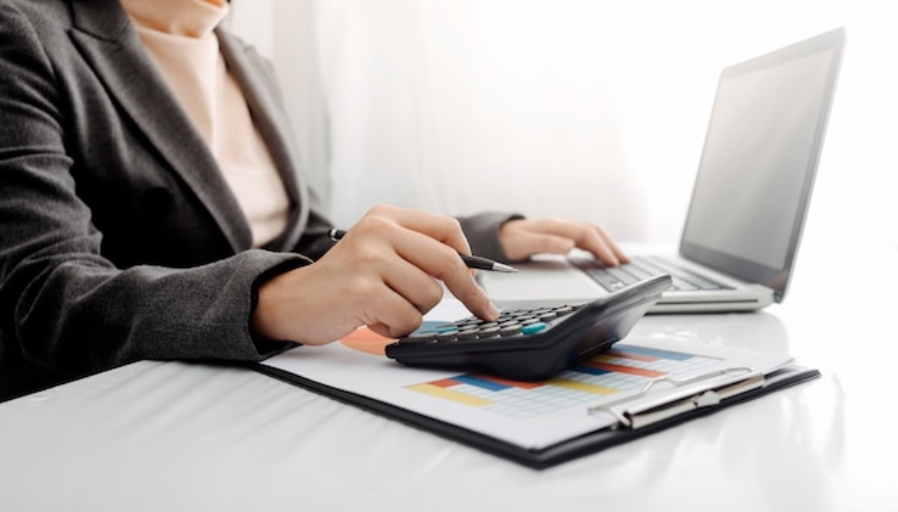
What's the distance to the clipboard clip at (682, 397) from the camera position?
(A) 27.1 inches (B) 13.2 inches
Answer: A
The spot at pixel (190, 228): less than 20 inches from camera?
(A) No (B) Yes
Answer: A
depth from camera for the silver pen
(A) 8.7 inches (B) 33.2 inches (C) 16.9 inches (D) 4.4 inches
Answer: B
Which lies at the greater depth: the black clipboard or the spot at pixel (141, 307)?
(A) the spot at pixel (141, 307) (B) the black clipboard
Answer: A
